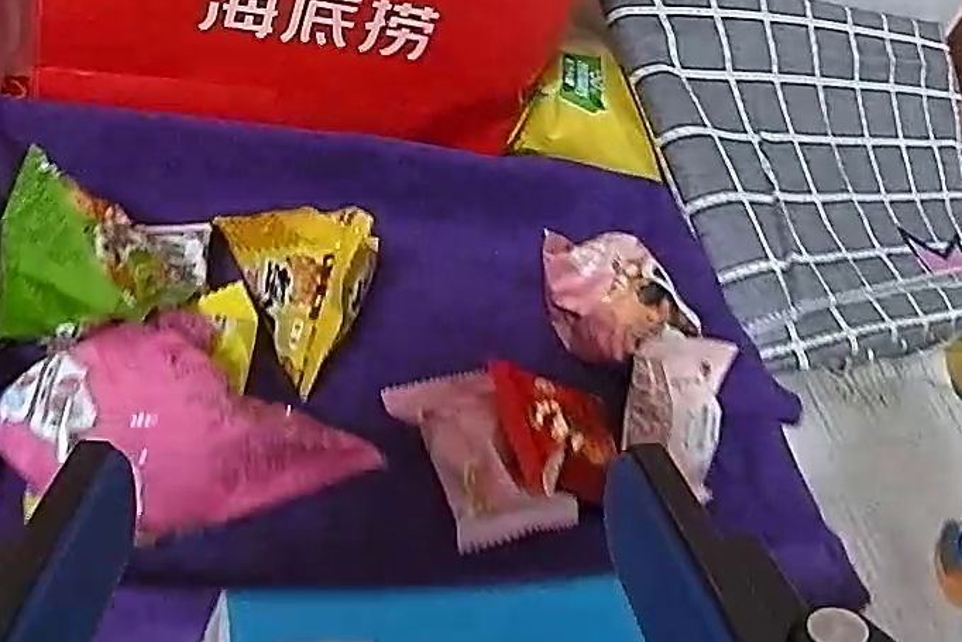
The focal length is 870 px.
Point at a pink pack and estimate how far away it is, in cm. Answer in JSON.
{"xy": [203, 440], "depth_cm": 22.8}
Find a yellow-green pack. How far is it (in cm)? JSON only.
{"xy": [577, 102], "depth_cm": 43.2}
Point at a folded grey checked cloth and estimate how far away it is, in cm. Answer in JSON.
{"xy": [810, 158], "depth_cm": 47.2}
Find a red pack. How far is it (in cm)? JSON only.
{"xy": [549, 426], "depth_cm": 29.5}
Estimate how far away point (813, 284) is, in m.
0.407
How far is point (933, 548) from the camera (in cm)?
35.0
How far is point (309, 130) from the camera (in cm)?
37.2
